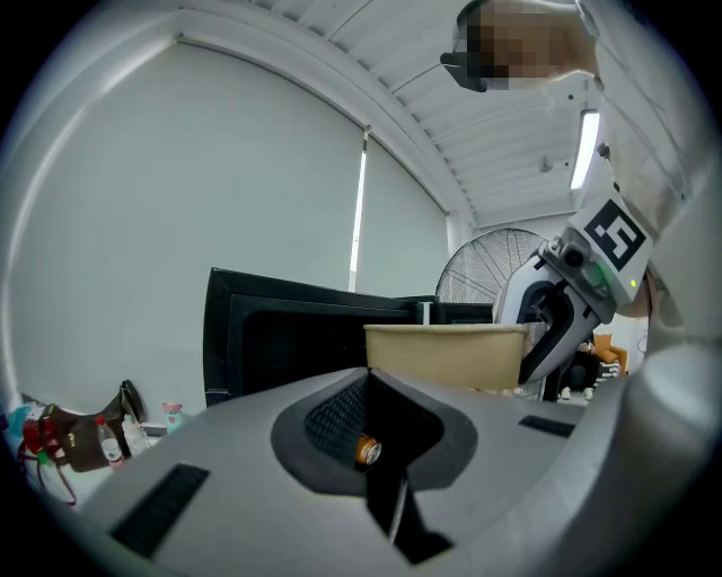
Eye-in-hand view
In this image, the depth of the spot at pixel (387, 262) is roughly 1294 mm.
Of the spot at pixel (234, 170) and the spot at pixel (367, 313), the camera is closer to the spot at pixel (367, 313).
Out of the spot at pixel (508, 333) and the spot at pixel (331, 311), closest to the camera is the spot at pixel (508, 333).
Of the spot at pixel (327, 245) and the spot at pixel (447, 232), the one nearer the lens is the spot at pixel (327, 245).
